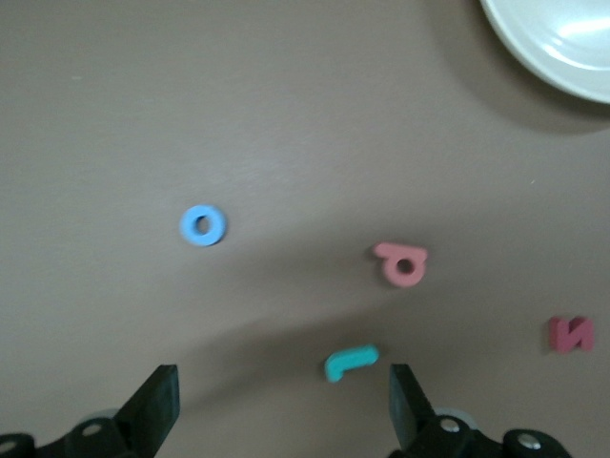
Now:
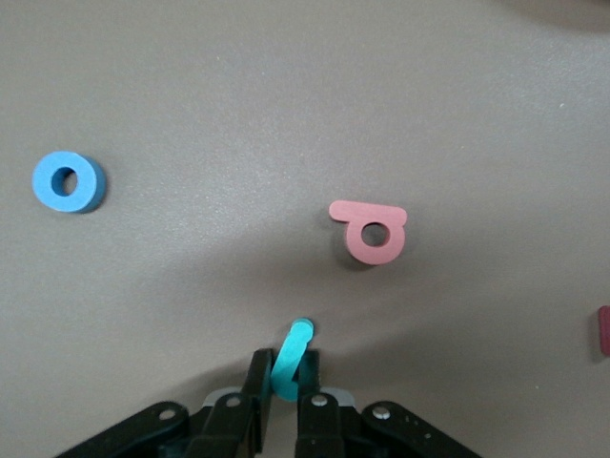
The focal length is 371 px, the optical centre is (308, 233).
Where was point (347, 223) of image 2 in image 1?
[387, 259]
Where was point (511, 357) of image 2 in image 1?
[489, 349]
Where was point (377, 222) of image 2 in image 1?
[407, 259]
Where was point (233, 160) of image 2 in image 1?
[312, 213]
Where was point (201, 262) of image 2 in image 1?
[288, 280]
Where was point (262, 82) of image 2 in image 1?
[333, 160]
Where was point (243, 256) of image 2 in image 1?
[316, 276]
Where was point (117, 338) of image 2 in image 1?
[230, 328]
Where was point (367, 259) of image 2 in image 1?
[398, 282]
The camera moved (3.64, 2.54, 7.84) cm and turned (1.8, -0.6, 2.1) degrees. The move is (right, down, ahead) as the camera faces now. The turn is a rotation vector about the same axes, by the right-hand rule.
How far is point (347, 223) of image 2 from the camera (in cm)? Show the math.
In image 1: (387, 259)
Lens distortion: small
Corrected for the turn = (387, 259) rotated by (-1.8, 0.6, -2.1) degrees = (392, 268)
Shift in x = 392 − 347 = 45 px
Pixels from centre = 392 − 308 = 84 px
Depth = (focal length × move right − pixels from centre × move ahead) / shift = (371 × 3.64 − 84 × 7.84) / 45 = (1350.44 − 658.56) / 45 = 691.88 / 45 = 15.4 cm
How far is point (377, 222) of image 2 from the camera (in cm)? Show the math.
In image 1: (407, 259)
Lens distortion: small
Corrected for the turn = (407, 259) rotated by (-1.8, 0.6, -2.1) degrees = (413, 267)
Shift in y = 267 − 222 = 45 px
Pixels from centre = 267 − 233 = 34 px
Depth = (focal length × move down − pixels from centre × move ahead) / shift = (371 × 2.54 − 34 × 7.84) / 45 = (942.34 − 266.56) / 45 = 675.78 / 45 = 15.0 cm
